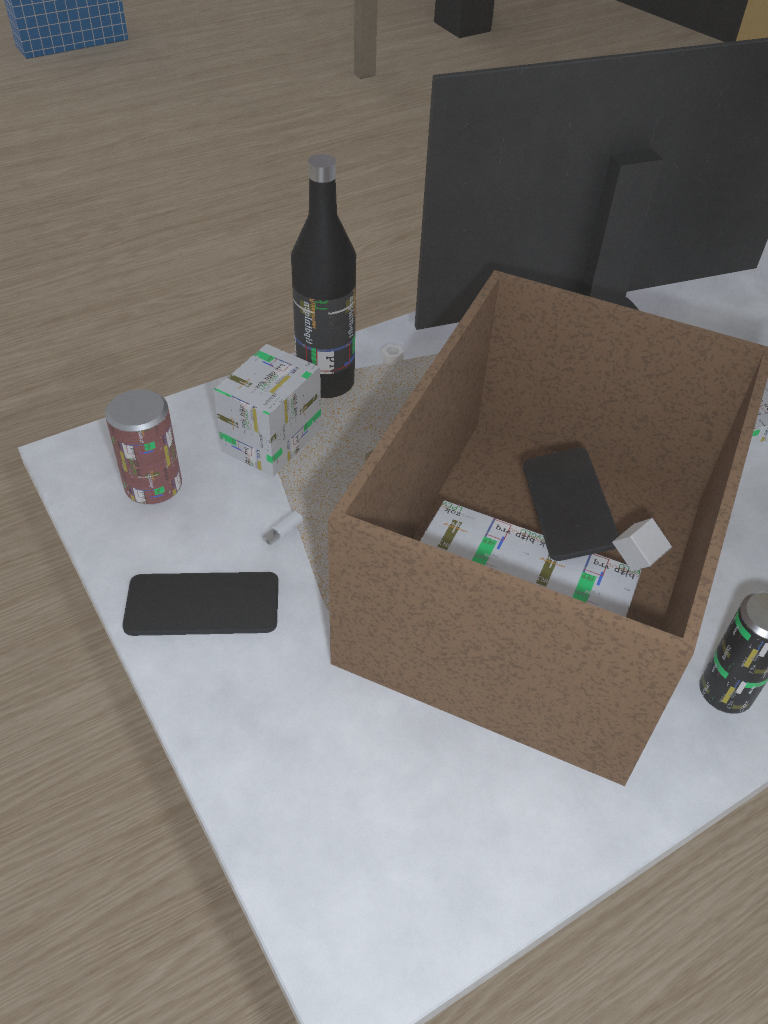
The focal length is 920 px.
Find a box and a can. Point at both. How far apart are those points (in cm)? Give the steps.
Box: at (269, 409), depth ≈ 101.1 cm
Can: at (144, 446), depth ≈ 97.3 cm
Offset in the image plane ≈ 13.5 cm
Depth offset = 101.1 − 97.3 = 3.8 cm
Straight-line distance = √(offset in the image plane² + depth offset²) = √(13.5² + 3.8²) = 14.0 cm
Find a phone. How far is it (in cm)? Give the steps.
Location: (201, 603)
Opposite edges: (126, 605), (277, 602)
Span in the image = √((277 − 126)² + (605 − 602)²) = 151 px
True span ≈ 15.4 cm
Distance from the camera = focal length × true span ÷ span in the image = 920 × 15.4 ÷ 151 = 93.8 cm
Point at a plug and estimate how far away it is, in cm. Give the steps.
Location: (283, 527)
Opposite edges: (265, 541), (299, 515)
Span in the image = √((299 − 265)² + (541 − 515)²) = 43 px
True span ≈ 4.9 cm
Distance from the camera = focal length × true span ÷ span in the image = 920 × 4.9 ÷ 43 = 104.8 cm
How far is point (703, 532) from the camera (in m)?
0.85
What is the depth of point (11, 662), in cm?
161.8
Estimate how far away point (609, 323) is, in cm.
96.8
